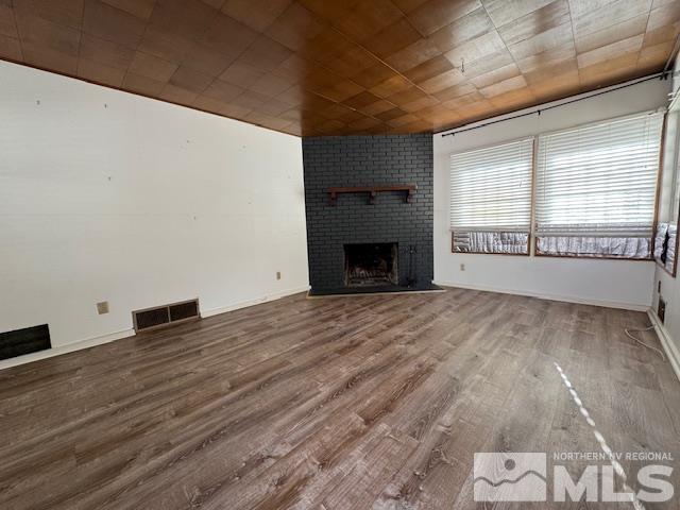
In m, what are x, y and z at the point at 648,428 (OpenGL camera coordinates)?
(1.61, -0.91, -1.36)

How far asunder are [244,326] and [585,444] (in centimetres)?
292

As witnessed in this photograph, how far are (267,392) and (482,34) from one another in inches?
127

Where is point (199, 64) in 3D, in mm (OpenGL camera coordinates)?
(-1289, 1747, -2387)

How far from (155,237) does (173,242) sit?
192 mm

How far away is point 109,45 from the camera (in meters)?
2.10

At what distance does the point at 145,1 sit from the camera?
1715 mm

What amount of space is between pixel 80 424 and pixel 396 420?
190 cm

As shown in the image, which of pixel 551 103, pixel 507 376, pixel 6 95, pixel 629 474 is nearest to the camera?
pixel 629 474

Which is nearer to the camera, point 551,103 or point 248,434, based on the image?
point 248,434

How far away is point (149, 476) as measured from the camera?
1208 mm

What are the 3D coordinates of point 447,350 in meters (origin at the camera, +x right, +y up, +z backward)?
(0.94, -0.83, -2.27)

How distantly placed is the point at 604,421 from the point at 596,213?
112 inches

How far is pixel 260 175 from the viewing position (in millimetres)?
3971

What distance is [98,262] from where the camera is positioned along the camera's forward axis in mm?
2686

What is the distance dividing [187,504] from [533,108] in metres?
5.09

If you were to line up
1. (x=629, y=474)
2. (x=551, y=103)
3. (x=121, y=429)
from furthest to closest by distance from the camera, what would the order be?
(x=551, y=103) > (x=121, y=429) > (x=629, y=474)

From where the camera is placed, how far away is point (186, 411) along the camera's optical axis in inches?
64.6

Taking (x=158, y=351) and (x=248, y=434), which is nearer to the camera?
(x=248, y=434)

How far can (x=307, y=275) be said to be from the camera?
4.64 meters

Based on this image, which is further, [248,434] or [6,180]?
[6,180]

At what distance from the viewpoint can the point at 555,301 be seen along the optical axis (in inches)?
138

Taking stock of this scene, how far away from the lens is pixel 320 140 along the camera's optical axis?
4391 millimetres
